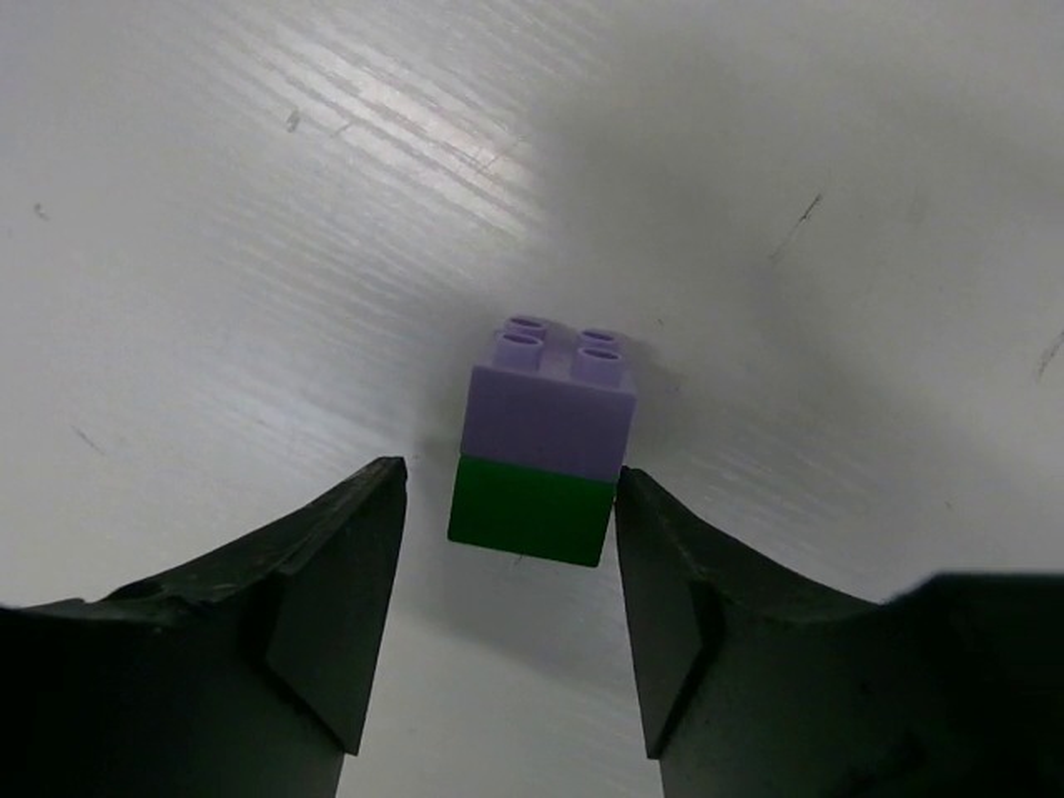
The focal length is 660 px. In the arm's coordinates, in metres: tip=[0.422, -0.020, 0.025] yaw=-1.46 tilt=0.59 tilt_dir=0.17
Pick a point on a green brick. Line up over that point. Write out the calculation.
Green brick: pixel (532, 512)
Where the gripper would land: (505, 478)
Error right in the image ≈ 0.007 m
Error up in the image ≈ 0.000 m
Image right, in the arm's axes = (cos(yaw), sin(yaw)) = (cos(-1.46), sin(-1.46)) = (0.111, -0.994)
Image up, in the arm's axes = (-sin(yaw), cos(yaw)) = (0.994, 0.111)
Move = error right · image right + error up · image up = 0.007 · (0.111, -0.994) + 0.000 · (0.994, 0.111) = (0.001, -0.007) m
Target = tip + move = (0.422, -0.020) + (0.001, -0.007) = (0.423, -0.027) m
Length of the move = √(0.001² + (-0.007)²) = 0.007 m
Lined up before moving (within 0.02 m)? 0.007 < 0.02, so yes
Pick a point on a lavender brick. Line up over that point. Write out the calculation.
Lavender brick: pixel (552, 408)
Where the gripper would land: (505, 478)
Error right in the image ≈ 0.011 m
Error up in the image ≈ 0.023 m
Image right, in the arm's axes = (cos(yaw), sin(yaw)) = (cos(-1.46), sin(-1.46)) = (0.111, -0.994)
Image up, in the arm's axes = (-sin(yaw), cos(yaw)) = (0.994, 0.111)
Move = error right · image right + error up · image up = 0.011 · (0.111, -0.994) + 0.023 · (0.994, 0.111) = (0.024, -0.008) m
Target = tip + move = (0.422, -0.020) + (0.024, -0.008) = (0.446, -0.028) m
Length of the move = √(0.024² + (-0.008)²) = 0.025 m
Lined up before moving (within 0.02 m)? 0.025 ≥ 0.02, so no
